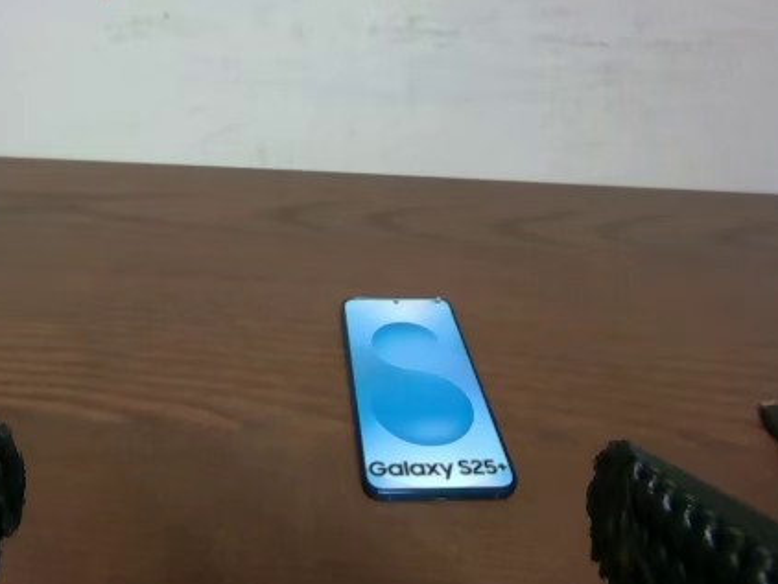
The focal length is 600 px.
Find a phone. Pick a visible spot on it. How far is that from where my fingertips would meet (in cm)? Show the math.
Where the fingertips would meet: pixel (301, 478), depth: about 9.5 cm
Phone: pixel (436, 457), depth: about 29.6 cm
Forward = object depth - fingertip depth = 29.6 - 9.5 = 20.1 cm
Right of the fingertips: about 6.5 cm
Down from the fingertips: about 6.1 cm
Total distance = sqrt(forward^2 + right^2 + down^2) = sqrt(20.1^2 + 6.5^2 + 6.1^2) = 22.0 cm
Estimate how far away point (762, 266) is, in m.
0.491
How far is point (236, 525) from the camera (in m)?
0.270
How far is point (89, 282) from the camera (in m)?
0.428
